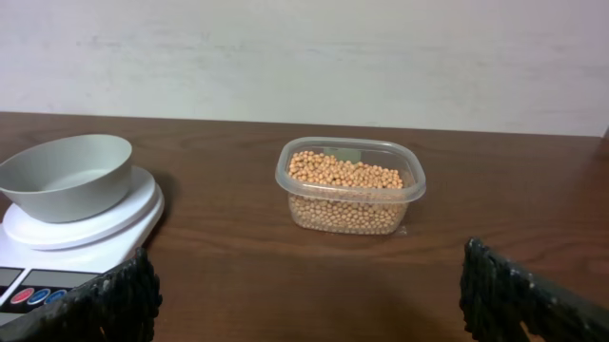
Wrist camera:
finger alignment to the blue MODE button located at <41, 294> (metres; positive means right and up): (-0.220, -0.132)
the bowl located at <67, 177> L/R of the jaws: left
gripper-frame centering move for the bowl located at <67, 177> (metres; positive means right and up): (-0.278, -0.087)
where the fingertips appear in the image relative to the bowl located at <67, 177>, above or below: below
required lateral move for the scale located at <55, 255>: left
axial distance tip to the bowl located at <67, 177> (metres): 0.250
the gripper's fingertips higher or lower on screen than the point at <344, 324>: higher
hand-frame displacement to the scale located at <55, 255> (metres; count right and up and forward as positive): (-0.233, -0.123, 0.155)
